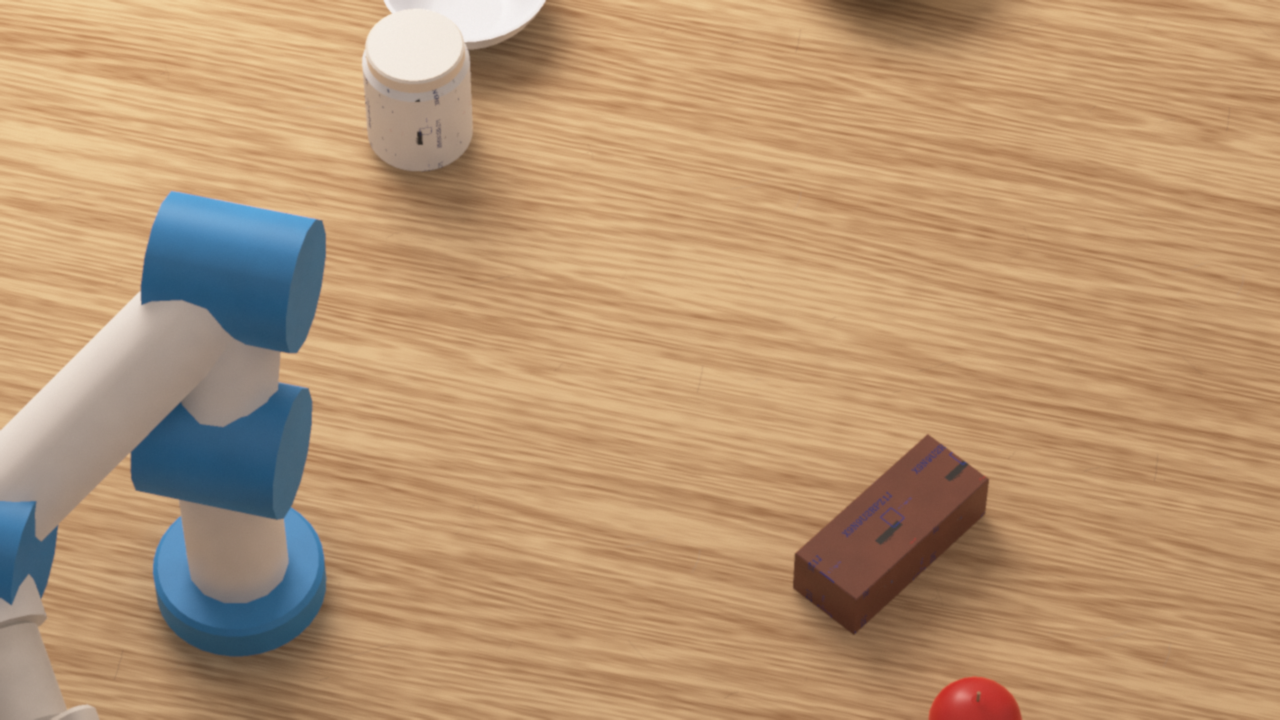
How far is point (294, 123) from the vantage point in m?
3.49

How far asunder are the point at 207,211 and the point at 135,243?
453 mm

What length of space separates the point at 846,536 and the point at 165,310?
1.832 ft

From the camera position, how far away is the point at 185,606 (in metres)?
3.16

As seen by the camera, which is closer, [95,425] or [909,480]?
[95,425]

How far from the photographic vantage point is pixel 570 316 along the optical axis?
3.37 m

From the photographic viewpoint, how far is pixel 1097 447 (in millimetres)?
3295

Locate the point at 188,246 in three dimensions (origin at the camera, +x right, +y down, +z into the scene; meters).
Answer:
(-0.313, -0.079, 2.957)

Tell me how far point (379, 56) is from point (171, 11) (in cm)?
26.2

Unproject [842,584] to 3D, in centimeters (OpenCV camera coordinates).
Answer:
(15.0, 16.7, 316.0)

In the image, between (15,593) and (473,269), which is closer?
(15,593)

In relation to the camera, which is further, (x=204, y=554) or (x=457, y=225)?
(x=457, y=225)

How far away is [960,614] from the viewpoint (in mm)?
3202

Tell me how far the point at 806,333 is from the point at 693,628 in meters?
0.29

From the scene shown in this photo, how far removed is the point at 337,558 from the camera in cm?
323.2

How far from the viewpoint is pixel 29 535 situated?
9.729 ft

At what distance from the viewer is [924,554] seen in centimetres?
320.6

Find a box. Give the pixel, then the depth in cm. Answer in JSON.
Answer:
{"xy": [890, 534], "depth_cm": 318.7}
